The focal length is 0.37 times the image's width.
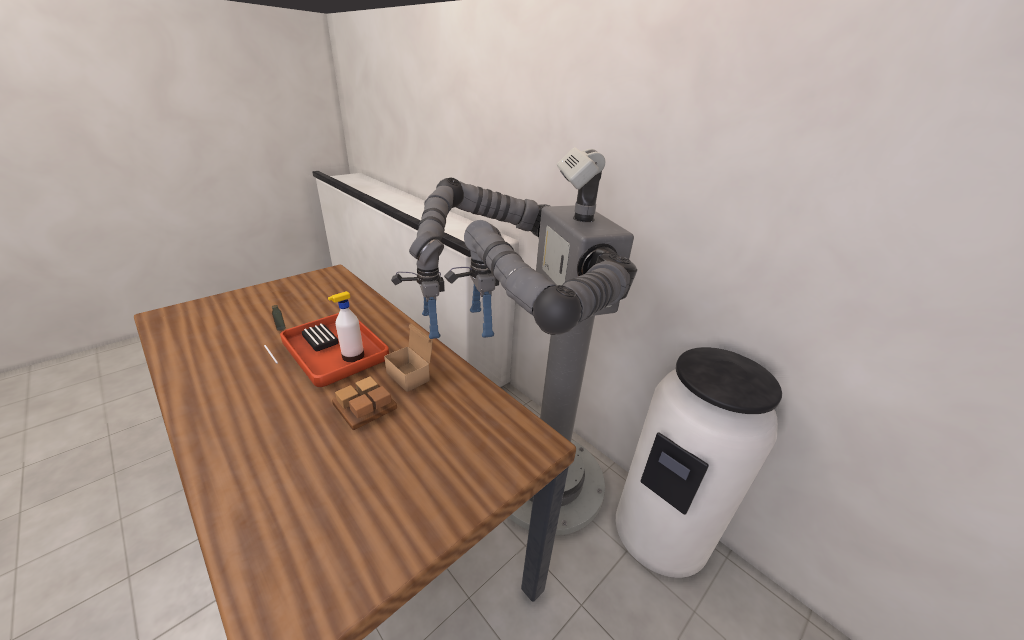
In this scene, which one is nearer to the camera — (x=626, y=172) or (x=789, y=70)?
(x=789, y=70)

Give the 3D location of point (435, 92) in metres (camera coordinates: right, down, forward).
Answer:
(-0.412, -1.225, 2.176)

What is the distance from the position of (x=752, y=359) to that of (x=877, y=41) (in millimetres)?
912

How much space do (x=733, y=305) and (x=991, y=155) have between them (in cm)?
65.9

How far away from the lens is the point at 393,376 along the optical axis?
1321 millimetres

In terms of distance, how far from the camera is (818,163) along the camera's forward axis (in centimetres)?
110.0

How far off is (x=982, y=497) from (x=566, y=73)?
183.5 cm

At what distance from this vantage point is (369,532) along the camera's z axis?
89.5 centimetres

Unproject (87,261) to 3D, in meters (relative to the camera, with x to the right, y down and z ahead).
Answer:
(-2.567, -0.354, 2.444)

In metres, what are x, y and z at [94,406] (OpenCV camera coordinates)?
(-2.284, 0.473, 2.211)

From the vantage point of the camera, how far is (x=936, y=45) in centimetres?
88.7

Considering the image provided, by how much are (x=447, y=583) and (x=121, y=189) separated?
288.2 cm

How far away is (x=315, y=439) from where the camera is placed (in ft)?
3.628

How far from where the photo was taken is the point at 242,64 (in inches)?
100.56

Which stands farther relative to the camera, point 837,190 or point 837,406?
point 837,406

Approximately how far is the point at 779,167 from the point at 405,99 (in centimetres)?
205.8

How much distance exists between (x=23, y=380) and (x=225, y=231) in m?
1.370

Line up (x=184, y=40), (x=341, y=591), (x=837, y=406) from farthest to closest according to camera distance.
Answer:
1. (x=184, y=40)
2. (x=837, y=406)
3. (x=341, y=591)

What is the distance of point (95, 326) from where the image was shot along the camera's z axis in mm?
2594

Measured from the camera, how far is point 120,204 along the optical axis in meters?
2.439

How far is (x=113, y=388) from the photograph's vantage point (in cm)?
233.5

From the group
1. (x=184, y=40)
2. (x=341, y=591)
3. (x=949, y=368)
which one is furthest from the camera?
(x=184, y=40)

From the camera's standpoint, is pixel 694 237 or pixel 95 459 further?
pixel 95 459
